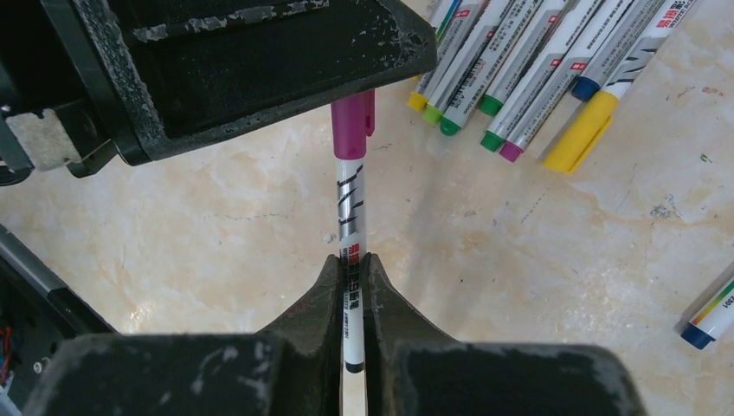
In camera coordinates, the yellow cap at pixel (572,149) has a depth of 0.18 m.
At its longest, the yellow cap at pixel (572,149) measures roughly 0.04 m.
